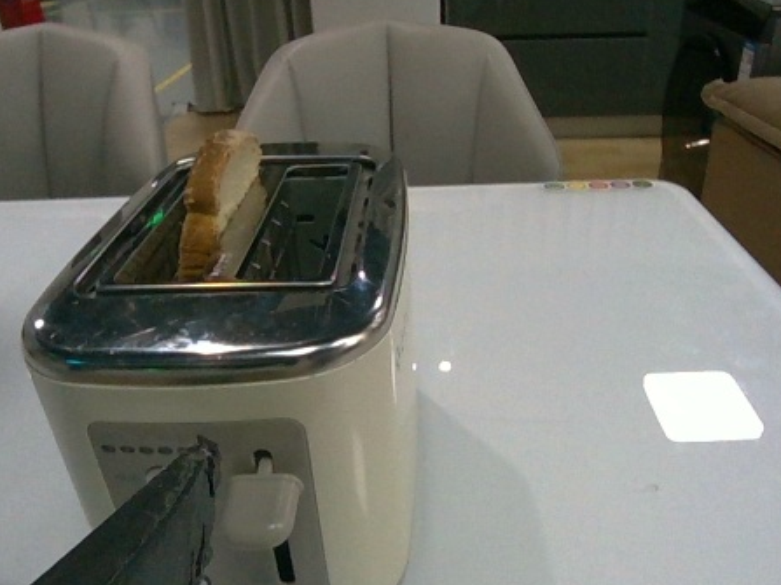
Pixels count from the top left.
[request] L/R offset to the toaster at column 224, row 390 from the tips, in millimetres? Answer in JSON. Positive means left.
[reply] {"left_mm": 77}
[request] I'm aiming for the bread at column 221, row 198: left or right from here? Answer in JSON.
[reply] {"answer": "left"}
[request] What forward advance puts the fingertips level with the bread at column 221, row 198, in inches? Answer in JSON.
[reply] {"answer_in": 9.1}
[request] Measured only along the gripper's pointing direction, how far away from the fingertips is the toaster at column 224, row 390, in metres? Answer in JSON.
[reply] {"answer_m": 0.122}
